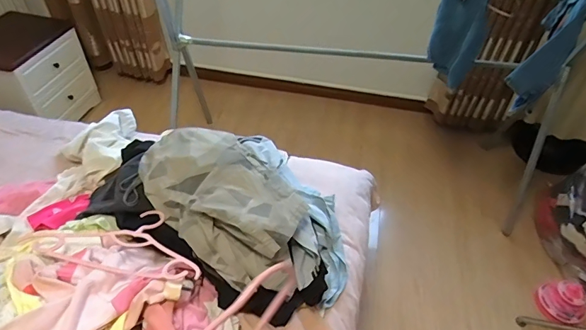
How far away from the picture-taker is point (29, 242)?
85.3cm

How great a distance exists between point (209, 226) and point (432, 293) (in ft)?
4.072

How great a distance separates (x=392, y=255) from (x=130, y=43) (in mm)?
1823

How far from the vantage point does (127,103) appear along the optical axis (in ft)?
7.767

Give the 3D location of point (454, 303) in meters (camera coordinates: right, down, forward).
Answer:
(0.694, 0.597, 1.707)

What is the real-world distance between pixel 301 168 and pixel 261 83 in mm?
1252

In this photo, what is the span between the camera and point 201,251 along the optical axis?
853mm

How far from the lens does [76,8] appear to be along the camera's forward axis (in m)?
2.189

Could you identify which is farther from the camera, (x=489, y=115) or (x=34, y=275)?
(x=489, y=115)

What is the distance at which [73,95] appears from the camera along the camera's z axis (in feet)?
6.763

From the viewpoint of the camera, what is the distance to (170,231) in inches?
36.22

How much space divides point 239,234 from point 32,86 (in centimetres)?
150.9

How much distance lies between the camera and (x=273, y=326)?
2.889 feet

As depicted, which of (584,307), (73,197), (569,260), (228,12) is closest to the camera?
(73,197)

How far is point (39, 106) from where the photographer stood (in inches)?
73.15

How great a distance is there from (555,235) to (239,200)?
161.3 cm

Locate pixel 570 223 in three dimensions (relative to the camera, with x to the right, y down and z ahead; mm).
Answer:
(1154, 243, 1649)

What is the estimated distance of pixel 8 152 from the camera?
1.435 metres

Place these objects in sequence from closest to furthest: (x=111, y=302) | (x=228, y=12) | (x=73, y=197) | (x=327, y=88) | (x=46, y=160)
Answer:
(x=111, y=302), (x=73, y=197), (x=46, y=160), (x=228, y=12), (x=327, y=88)

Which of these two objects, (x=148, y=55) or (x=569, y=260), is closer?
(x=569, y=260)

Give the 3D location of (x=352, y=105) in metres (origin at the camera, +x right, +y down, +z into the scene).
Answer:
(0.388, -0.388, 2.569)

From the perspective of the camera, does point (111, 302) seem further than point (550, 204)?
No

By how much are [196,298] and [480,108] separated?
1917 mm
